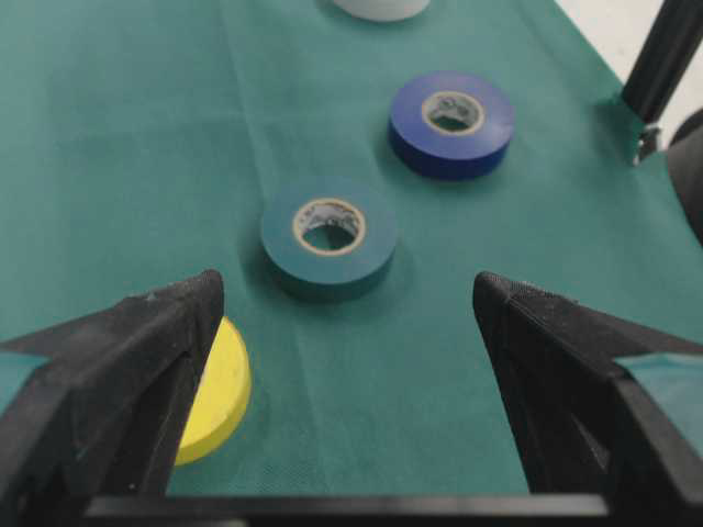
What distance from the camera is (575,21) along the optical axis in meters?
0.52

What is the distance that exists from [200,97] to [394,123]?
0.13 metres

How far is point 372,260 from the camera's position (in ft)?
1.15

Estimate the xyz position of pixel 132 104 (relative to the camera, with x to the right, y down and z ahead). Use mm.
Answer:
(-130, -95, 434)

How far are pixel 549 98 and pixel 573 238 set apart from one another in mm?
114

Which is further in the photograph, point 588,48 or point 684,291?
point 588,48

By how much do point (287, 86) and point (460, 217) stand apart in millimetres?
147

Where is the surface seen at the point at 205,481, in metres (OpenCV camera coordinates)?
(-0.058, 0.097, 0.302)

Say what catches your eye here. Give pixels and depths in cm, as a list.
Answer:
- black stand leg (659, 56): 37.7 cm
- teal tape (330, 239): 38.0 cm

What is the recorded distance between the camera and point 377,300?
1.181 feet

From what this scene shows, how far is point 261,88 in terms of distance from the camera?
0.45m

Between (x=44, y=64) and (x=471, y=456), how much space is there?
0.36 metres

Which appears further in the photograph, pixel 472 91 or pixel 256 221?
pixel 472 91

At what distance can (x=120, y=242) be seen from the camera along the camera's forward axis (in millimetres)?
373

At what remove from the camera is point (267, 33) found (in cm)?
48.2

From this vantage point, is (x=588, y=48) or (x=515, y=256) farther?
(x=588, y=48)

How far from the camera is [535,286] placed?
37.0 centimetres

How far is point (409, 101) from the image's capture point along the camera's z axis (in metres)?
0.42
